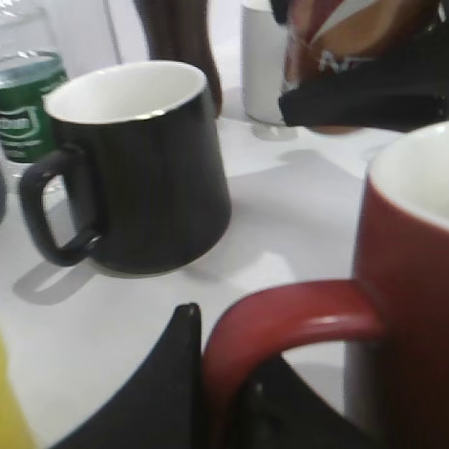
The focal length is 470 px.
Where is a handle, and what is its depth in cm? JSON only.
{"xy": [274, 320], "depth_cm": 7.8}
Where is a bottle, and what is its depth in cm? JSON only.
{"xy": [13, 59], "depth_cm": 27.4}
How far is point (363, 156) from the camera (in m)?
0.307
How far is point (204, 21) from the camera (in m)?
0.327
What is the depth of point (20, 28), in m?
0.272
